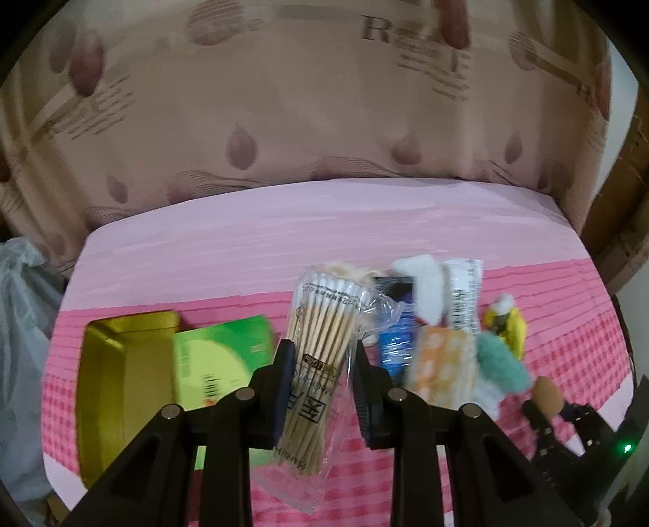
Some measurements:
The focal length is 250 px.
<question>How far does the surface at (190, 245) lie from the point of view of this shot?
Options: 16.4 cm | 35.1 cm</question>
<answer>35.1 cm</answer>
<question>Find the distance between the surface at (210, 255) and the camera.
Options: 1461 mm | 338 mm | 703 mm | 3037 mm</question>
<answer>338 mm</answer>
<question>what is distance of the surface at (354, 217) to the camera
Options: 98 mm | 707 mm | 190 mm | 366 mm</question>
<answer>366 mm</answer>
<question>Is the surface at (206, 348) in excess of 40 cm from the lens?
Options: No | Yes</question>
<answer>No</answer>
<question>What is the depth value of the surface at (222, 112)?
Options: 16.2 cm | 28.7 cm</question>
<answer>28.7 cm</answer>
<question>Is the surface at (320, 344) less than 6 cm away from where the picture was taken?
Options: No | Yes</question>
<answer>No</answer>
